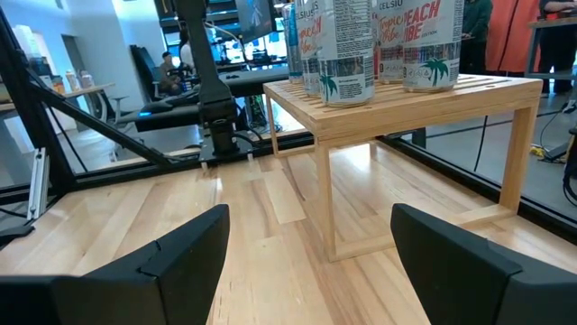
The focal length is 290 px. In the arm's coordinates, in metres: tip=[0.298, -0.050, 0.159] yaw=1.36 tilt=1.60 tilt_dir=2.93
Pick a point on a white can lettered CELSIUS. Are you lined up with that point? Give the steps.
White can lettered CELSIUS: pixel (393, 62)
Going straight down, the gripper lands: below the picture
Offset right in the picture ≈ 0.138 m
Offset up in the picture ≈ 0.312 m
Picture right, in the arm's axes = (cos(yaw), sin(yaw)) = (cos(1.36), sin(1.36)) = (0.209, 0.978)
Picture up, in the arm's axes = (-sin(yaw), cos(yaw)) = (-0.978, 0.209)
Move = offset right * picture right + offset up * picture up = 0.138 * (0.209, 0.978) + 0.312 * (-0.978, 0.209) = (-0.276, 0.200) m
New position = tip + move = (0.298, -0.050) + (-0.276, 0.200) = (0.022, 0.150) m
Length of the move = sqrt((-0.276)^2 + 0.200^2) = 0.341 m
Lined up (within 0.02 m)? 0.341 >= 0.02, so no
